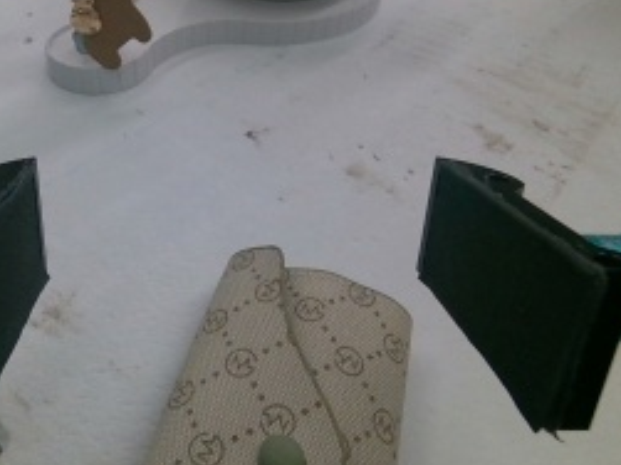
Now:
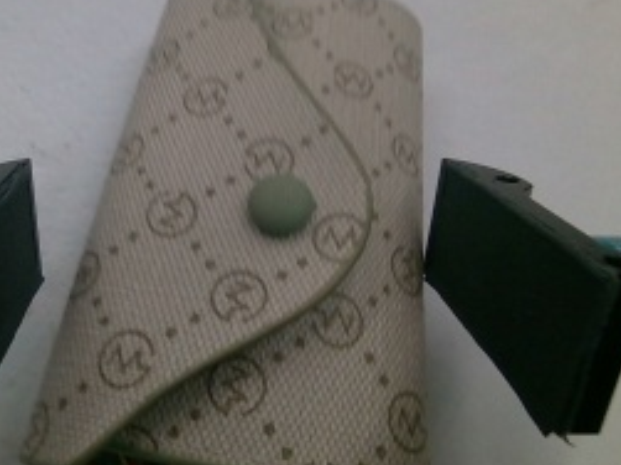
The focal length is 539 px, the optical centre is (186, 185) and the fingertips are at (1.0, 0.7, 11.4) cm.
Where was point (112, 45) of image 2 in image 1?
[180, 288]
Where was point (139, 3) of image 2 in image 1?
[205, 256]
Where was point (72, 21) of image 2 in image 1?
[154, 263]
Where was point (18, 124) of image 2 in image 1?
[103, 344]
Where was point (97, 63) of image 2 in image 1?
[168, 300]
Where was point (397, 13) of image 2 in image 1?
[390, 308]
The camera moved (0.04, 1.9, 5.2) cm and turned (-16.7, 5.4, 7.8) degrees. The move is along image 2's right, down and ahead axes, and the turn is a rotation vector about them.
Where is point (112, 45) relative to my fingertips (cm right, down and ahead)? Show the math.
Match in image 1: (180, 288)
Lens distortion: small
With the camera's turn undone = (180, 288) rotated by (16.7, -5.4, -7.8) degrees = (132, 133)
Shift in y = 133 − 45 = 88 px
Pixels from centre = 133 − 185 = -52 px
Depth = (focal length × move down − pixels from centre × move ahead) ÷ shift = (539 × 1.9 − (-52) × 5.2) ÷ 88 = (1024.1 − (-270.4)) ÷ 88 = 1294.5 ÷ 88 = 14.7 cm
Right of the camera = (x − centre x) × depth ÷ focal length = (112 − 186) × 14.7 ÷ 539 = -2.0 cm
Down from the camera = (y − centre y) × depth ÷ focal length = (45 − 185) × 14.7 ÷ 539 = -3.8 cm
From the fingertips = (right, down, depth) − fingertips = (-2.0, -3.8, 14.7) − (1.0, 0.7, 11.4) = (-3.0, -4.5, 3.3) cm
Between the fingers? no
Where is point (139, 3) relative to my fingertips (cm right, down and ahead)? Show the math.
Match in image 1: (205, 256)
Lens distortion: small
With the camera's turn undone = (205, 256) rotated by (16.7, -5.4, -7.8) degrees = (153, 98)
Shift in y = 98 − 3 = 95 px
Pixels from centre = 98 − 185 = -87 px
Depth = (focal length × move down − pixels from centre × move ahead) ÷ shift = (539 × 1.9 − (-87) × 5.2) ÷ 95 = (1024.1 − (-452.4)) ÷ 95 = 1476.5 ÷ 95 = 15.5 cm
Right of the camera = (x − centre x) × depth ÷ focal length = (139 − 186) × 15.5 ÷ 539 = -1.4 cm
Down from the camera = (y − centre y) × depth ÷ focal length = (3 − 185) × 15.5 ÷ 539 = -5.2 cm
From the fingertips = (right, down, depth) − fingertips = (-1.4, -5.2, 15.5) − (1.0, 0.7, 11.4) = (-2.4, -5.9, 4.1) cm
Between the fingers? no
